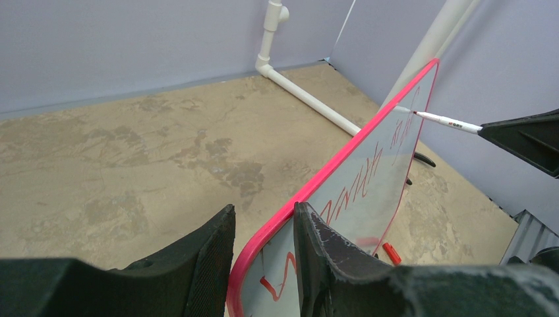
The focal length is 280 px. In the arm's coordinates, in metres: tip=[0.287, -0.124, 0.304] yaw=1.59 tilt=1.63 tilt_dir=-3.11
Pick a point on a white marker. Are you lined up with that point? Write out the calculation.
White marker: pixel (461, 125)
Spot straight below the gripper: below the picture
Gap right in the picture ≈ 0.240 m
Gap up in the picture ≈ 0.183 m
Picture right, in the arm's axes = (cos(yaw), sin(yaw)) = (cos(1.59), sin(1.59)) = (-0.019, 1.000)
Picture up, in the arm's axes = (-sin(yaw), cos(yaw)) = (-1.000, -0.019)
Move = gap right × picture right + gap up × picture up = 0.240 × (-0.019, 1.000) + 0.183 × (-1.000, -0.019) = (-0.188, 0.237) m
Goal = tip + move = (0.287, -0.124) + (-0.188, 0.237) = (0.099, 0.113) m
Length of the move = √((-0.188)² + 0.237²) = 0.303 m
Lined up (within 0.02 m)? 0.303 ≥ 0.02, so no
